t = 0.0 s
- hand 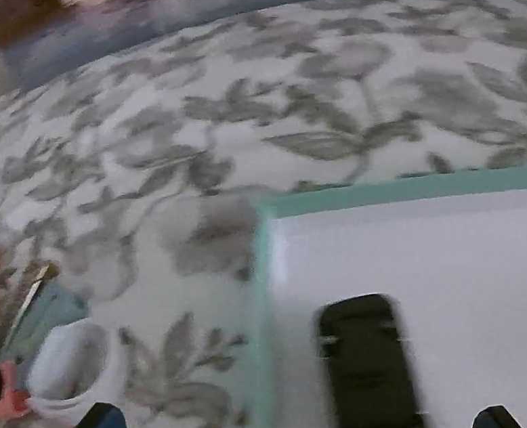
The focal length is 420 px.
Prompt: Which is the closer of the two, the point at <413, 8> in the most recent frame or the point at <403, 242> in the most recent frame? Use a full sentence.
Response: When the point at <413, 8> in the most recent frame and the point at <403, 242> in the most recent frame are compared by distance to the camera, the closer is the point at <403, 242> in the most recent frame.

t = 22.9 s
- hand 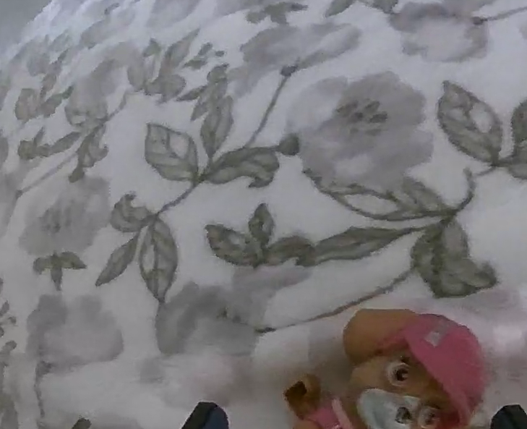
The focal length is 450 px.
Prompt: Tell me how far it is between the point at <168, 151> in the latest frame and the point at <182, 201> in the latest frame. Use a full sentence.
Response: The distance separating the point at <168, 151> in the latest frame and the point at <182, 201> in the latest frame is roughly 3.8 centimetres.

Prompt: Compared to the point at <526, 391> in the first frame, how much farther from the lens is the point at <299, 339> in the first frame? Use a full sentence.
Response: Depth-wise, the point at <299, 339> in the first frame exceeds the point at <526, 391> in the first frame by 4.4 centimetres.

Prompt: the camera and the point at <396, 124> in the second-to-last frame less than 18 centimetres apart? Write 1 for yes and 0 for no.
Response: 0

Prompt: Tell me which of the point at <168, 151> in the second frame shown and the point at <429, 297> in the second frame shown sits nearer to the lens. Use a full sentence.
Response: For the point at <168, 151> in the second frame shown versus the point at <429, 297> in the second frame shown, closer to the camera is the point at <429, 297> in the second frame shown.

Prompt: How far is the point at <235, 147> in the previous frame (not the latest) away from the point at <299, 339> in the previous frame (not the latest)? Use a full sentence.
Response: The estimated distance from the point at <299, 339> in the previous frame (not the latest) to the point at <235, 147> in the previous frame (not the latest) is 13.6 centimetres.

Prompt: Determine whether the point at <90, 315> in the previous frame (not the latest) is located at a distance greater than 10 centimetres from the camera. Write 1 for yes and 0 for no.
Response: 1

